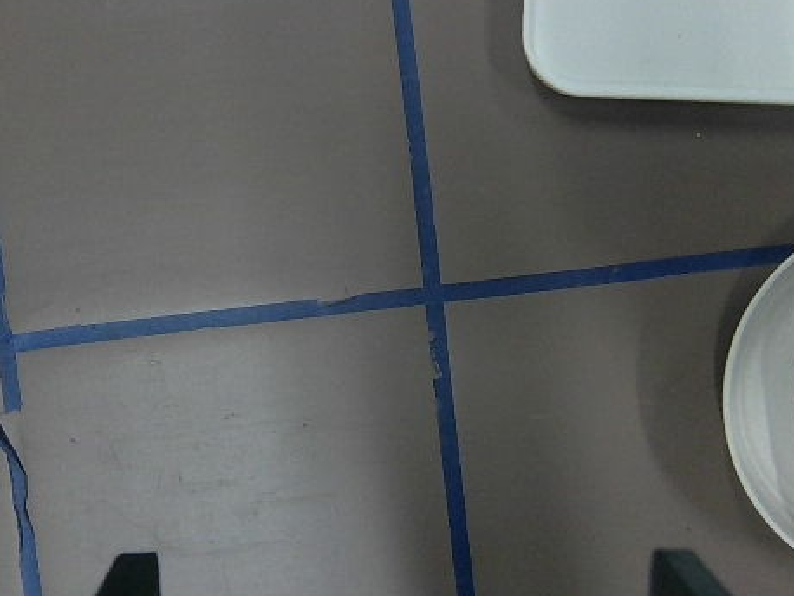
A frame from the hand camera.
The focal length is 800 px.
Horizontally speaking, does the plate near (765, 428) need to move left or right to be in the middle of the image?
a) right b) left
b
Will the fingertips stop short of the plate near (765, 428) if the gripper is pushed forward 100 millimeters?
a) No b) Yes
b
